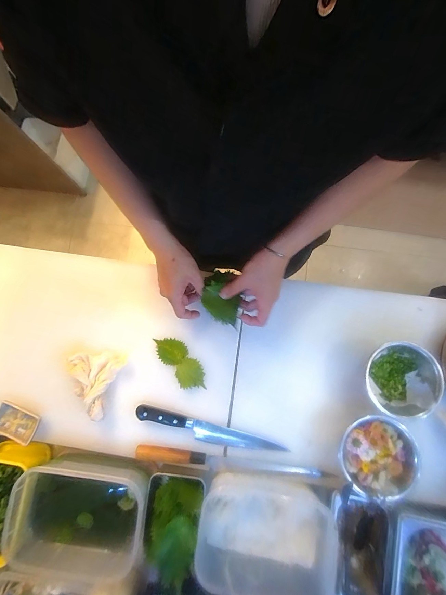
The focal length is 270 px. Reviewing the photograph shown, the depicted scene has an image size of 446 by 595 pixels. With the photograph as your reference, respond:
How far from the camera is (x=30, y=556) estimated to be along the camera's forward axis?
1.622 feet

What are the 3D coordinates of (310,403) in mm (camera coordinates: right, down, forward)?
(193, 234, 592)

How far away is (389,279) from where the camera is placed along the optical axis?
1.77 meters

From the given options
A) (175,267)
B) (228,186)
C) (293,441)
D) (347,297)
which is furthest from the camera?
(347,297)

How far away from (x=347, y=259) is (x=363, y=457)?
1.47 meters

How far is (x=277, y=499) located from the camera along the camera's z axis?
52.2 cm

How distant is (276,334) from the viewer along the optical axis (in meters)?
0.66

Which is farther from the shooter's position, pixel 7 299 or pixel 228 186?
pixel 7 299

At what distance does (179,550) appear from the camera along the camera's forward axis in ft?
1.53

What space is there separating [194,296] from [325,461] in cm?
42.0

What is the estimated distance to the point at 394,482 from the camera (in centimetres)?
49.7

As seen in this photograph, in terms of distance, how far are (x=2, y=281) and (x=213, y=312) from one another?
553mm

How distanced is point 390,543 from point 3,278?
999 mm

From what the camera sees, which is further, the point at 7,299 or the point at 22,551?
the point at 7,299

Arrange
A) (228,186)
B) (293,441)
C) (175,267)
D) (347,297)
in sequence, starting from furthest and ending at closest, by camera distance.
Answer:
1. (347,297)
2. (293,441)
3. (175,267)
4. (228,186)

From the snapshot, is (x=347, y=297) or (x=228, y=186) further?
(x=347, y=297)

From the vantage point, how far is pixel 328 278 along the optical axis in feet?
5.54

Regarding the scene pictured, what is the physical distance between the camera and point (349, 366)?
1.978 feet

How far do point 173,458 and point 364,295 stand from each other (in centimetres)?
55.7

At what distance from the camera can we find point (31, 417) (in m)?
0.57

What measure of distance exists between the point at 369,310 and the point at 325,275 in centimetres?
112.5

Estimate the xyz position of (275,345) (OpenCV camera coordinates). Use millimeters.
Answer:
(127, 116, 654)

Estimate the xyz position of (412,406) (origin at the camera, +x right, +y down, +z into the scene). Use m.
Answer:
(0.369, 0.212, 0.521)
